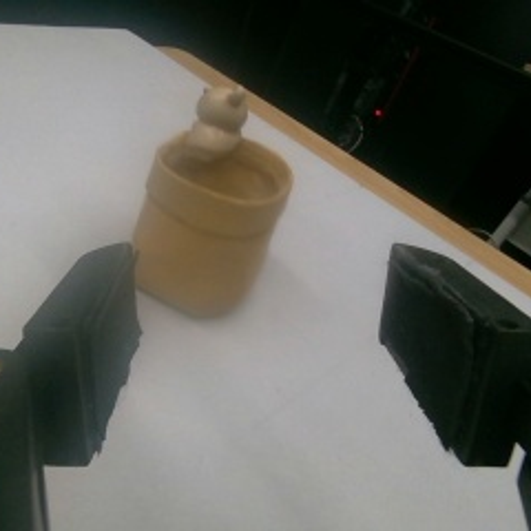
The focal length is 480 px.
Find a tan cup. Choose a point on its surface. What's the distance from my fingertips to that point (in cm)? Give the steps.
Where the fingertips would meet: at (260, 293), depth ~ 11.2 cm
Tan cup: at (215, 202), depth ~ 21.1 cm
Forward = object depth - fingertip depth = 21.1 - 11.2 = 9.9 cm
Right of the fingertips ~ -1.2 cm
Down from the fingertips ~ -3.4 cm
Straight-line distance = sqrt(forward**2 + right**2 + down**2) = sqrt(9.9**2 + (-1.2)**2 + (-3.4)**2) = 10.5 cm
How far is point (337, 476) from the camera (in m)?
0.21
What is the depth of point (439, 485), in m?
0.22
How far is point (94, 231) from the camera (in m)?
0.29
